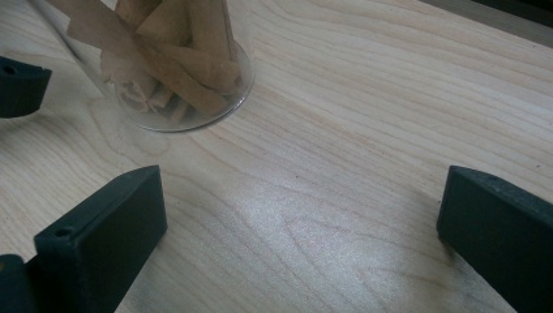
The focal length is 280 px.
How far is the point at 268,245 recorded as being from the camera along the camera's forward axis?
107 millimetres

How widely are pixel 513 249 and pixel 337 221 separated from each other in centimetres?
5.7

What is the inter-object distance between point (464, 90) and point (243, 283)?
0.134m

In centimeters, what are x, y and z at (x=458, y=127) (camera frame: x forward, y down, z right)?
(12.8, -1.3, 8.2)

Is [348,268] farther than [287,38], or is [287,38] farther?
[287,38]

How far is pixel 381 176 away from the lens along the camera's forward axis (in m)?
0.117

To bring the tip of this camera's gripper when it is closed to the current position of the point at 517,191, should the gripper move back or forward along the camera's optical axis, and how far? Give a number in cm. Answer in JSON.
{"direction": "back", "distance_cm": 4.4}

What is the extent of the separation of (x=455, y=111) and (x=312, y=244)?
0.092 meters

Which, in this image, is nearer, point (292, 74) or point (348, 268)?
point (348, 268)

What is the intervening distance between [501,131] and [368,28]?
8.5 cm

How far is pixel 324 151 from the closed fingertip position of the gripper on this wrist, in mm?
21

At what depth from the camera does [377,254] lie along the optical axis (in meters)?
0.103

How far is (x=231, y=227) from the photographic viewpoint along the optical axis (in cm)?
11.3

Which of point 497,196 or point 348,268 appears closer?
point 497,196

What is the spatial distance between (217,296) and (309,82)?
0.335 ft

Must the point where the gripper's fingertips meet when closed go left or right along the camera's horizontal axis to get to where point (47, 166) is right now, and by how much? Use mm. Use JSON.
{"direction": "left", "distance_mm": 116}

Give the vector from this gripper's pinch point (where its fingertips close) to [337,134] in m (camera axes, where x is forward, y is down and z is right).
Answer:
(0.014, -0.016, 0.018)

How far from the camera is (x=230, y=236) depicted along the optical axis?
0.365ft

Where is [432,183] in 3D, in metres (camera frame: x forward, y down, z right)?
(0.115, 0.011, 0.064)

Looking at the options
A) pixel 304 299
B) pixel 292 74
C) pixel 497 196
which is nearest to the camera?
pixel 497 196

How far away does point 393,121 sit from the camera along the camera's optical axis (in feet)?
0.424

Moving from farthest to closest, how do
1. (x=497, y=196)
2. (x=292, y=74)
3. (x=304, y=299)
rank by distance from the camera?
(x=292, y=74) → (x=304, y=299) → (x=497, y=196)

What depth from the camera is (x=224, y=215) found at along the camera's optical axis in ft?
0.379

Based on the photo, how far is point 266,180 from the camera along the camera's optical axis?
4.79 inches

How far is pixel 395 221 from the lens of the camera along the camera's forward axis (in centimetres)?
10.9

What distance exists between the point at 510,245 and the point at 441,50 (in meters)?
0.121

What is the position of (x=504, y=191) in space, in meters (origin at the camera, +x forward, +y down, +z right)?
(0.068, 0.008, 0.055)
